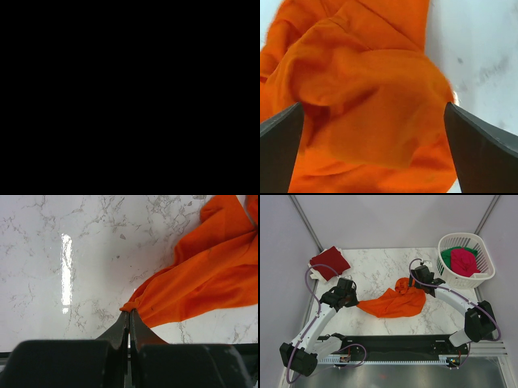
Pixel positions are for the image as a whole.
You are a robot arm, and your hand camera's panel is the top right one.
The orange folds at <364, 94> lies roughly 0.081 m from the fingertips.
